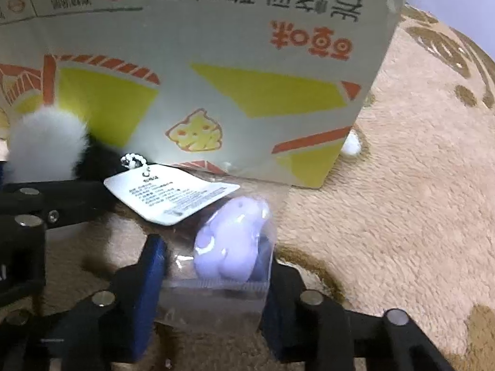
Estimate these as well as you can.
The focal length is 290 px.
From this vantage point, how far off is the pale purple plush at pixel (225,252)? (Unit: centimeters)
10.4 cm.
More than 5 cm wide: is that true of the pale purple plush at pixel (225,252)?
No.
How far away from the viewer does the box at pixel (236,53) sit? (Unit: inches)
3.3 in.
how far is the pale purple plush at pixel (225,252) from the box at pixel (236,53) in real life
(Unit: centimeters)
6.8 cm.
